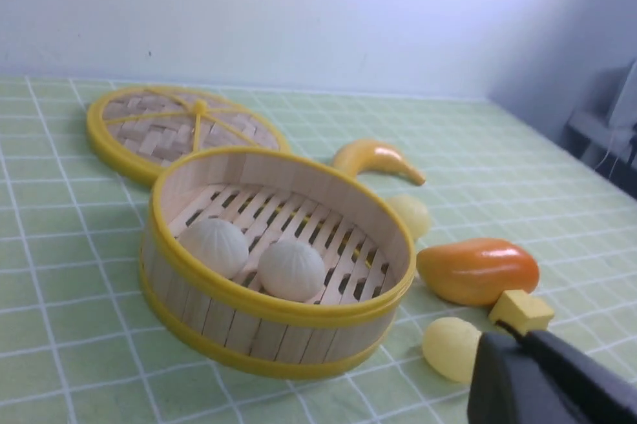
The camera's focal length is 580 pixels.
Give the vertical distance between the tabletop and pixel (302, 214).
1.3 inches
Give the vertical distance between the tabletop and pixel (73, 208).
0.0 inches
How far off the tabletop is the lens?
12.0 inches
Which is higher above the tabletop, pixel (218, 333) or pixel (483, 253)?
Pixel (483, 253)
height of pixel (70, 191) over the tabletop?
0.0 inches
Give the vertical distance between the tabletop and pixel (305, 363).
0.7 inches
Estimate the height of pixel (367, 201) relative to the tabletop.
2.5 inches
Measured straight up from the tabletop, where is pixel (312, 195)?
1.7 inches
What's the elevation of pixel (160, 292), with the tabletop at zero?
0.8 inches
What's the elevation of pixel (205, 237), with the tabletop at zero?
2.4 inches
